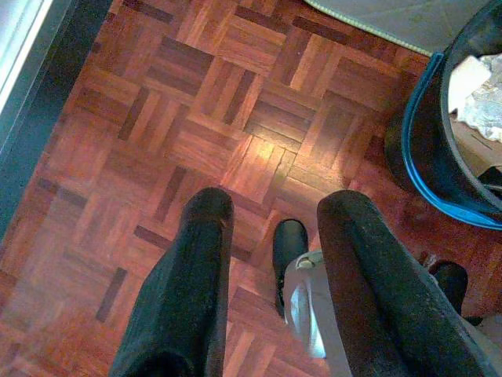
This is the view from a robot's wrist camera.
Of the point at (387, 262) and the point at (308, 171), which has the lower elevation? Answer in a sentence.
The point at (308, 171) is lower.
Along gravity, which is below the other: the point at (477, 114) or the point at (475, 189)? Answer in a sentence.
The point at (477, 114) is lower.
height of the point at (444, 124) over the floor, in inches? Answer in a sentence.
It's 11.1 inches up.
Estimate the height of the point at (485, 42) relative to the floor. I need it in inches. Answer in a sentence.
It's 8.3 inches up.
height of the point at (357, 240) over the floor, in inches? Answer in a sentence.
Its height is 22.7 inches.
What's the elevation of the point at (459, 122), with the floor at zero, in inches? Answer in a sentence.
Its height is 7.3 inches.
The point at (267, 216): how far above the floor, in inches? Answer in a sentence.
It's 0.0 inches up.
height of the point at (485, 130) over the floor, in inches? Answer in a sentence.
Its height is 6.9 inches.
